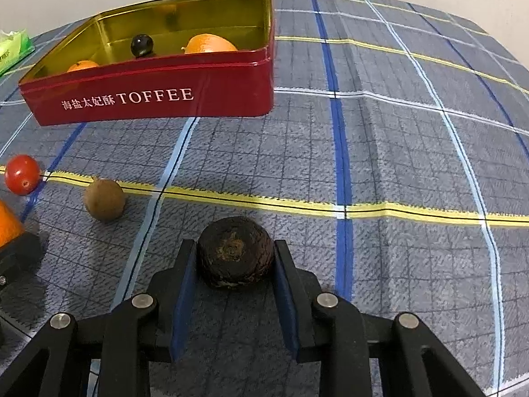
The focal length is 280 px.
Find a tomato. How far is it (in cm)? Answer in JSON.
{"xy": [22, 169], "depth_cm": 16.1}
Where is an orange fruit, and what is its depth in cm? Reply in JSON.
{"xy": [203, 43], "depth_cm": 17.2}
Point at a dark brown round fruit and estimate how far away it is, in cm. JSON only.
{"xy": [105, 198], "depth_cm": 14.3}
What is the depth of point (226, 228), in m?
0.116
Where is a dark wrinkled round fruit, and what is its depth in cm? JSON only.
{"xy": [235, 250], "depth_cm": 10.9}
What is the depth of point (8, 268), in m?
0.102
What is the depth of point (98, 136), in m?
0.204
